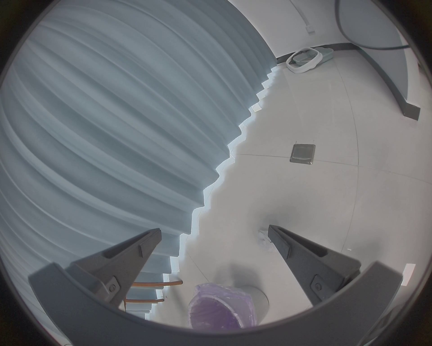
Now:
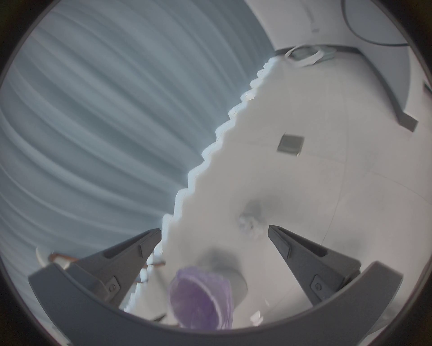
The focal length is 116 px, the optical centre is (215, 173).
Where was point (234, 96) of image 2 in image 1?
[243, 110]
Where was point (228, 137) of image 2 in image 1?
[240, 151]
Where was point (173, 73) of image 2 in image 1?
[182, 94]
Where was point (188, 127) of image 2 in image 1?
[201, 145]
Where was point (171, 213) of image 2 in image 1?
[189, 232]
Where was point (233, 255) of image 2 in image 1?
[253, 270]
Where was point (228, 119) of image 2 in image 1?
[240, 133]
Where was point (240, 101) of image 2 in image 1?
[250, 114]
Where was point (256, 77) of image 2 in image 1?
[262, 88]
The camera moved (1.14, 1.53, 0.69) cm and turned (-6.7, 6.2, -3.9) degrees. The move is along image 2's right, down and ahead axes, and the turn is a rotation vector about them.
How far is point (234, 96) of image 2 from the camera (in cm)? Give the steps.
Match in image 1: (243, 110)
Lens distortion: too large to triangulate
Estimated depth ≈ 75.9 cm
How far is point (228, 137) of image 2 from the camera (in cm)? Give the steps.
Match in image 1: (240, 151)
Lens distortion: small
Without the rotation = (240, 151) rotated by (6.7, -6.2, 3.9) degrees = (230, 138)
Disparity in x = 230 − 228 = 2 px, too small to triangulate
Estimated depth ≈ 79.9 cm
